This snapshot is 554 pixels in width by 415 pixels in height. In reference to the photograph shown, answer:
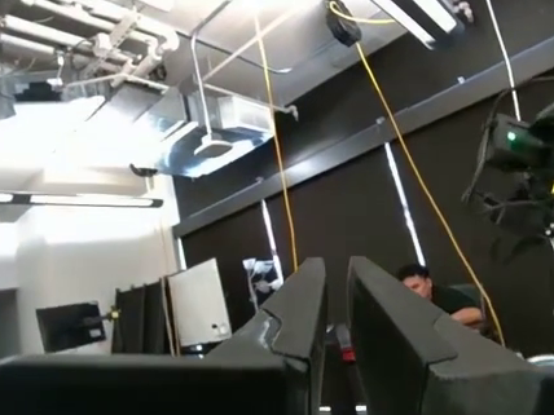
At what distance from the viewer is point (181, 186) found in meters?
4.878

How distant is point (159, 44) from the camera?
265.5 cm

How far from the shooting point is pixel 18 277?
15.051 ft

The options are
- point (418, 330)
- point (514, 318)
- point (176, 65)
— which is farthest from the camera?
point (176, 65)

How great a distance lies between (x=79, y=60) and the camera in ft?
8.486

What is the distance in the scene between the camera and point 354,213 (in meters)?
3.525

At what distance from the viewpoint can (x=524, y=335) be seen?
2.714m

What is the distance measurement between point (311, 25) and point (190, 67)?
0.957 meters

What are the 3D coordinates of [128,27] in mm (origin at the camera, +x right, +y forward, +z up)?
(-868, 2455, 1056)

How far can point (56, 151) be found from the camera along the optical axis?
3868 mm

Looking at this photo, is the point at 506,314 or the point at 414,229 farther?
the point at 414,229

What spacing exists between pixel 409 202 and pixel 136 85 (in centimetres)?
221.8

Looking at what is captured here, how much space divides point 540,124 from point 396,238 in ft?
9.214

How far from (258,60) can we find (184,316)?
8.544 ft

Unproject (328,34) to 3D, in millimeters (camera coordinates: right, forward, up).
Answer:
(384, 3113, 1301)

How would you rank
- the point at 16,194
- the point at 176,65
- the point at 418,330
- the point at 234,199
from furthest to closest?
the point at 234,199 → the point at 16,194 → the point at 176,65 → the point at 418,330

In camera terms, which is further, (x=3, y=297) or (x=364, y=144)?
(x=3, y=297)

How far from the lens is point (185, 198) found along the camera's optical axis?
483.6 centimetres

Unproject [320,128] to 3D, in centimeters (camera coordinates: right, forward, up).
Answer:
(39.2, 376.1, 71.1)

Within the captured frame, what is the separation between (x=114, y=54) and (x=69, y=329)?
202.9cm

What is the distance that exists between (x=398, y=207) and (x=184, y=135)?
1906mm

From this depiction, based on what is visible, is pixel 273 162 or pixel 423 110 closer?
pixel 423 110

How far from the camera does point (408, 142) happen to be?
3.253 m
